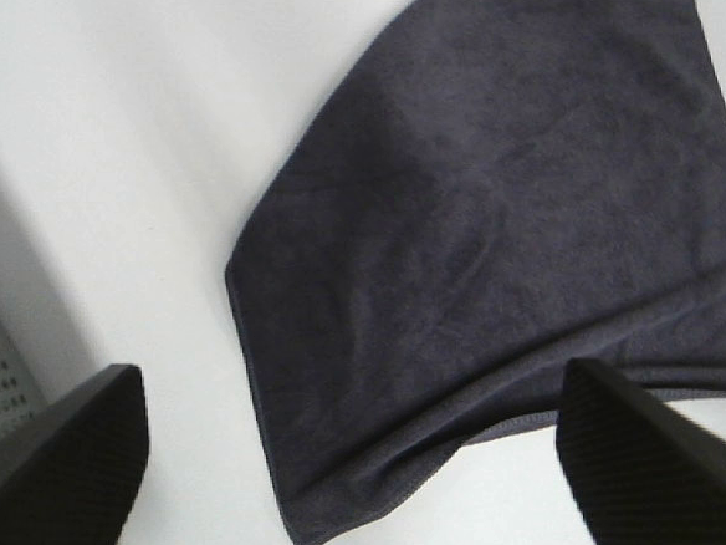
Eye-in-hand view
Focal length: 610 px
Estimate the real-world distance between the spot at pixel <665, 133> and the spot at pixel <696, 255>. (in meters)
0.081
How much distance separates the camera from the spot at pixel <6, 39> in meters?
0.370
Depth reading at the spot at pixel <696, 255> in meters?
0.401
quick q: the spot at pixel <198, 177> under 0.8 m from the cam? (Y/N)
Y
